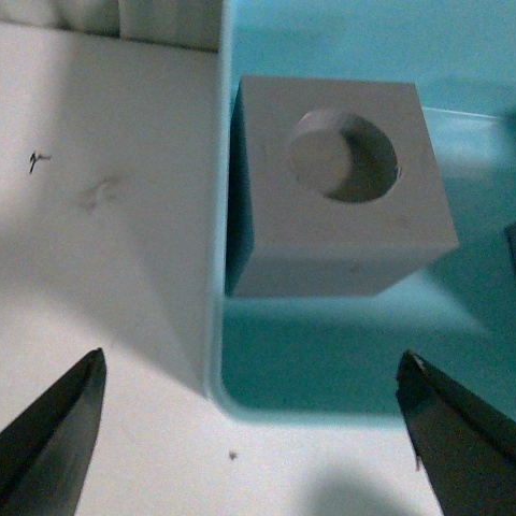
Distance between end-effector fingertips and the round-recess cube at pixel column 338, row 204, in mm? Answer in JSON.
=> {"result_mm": 111}
